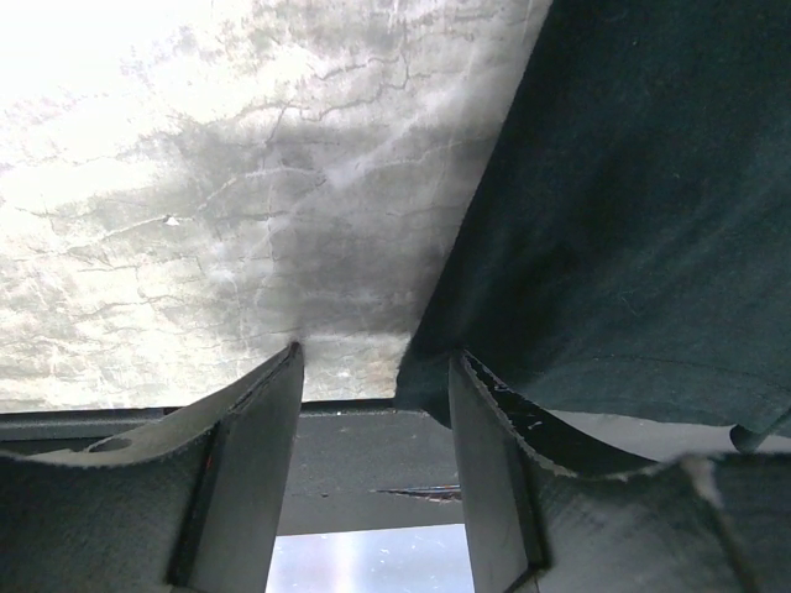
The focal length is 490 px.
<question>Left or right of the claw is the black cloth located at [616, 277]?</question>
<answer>Right.</answer>
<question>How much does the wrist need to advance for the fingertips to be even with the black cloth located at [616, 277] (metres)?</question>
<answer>0.006 metres.</answer>
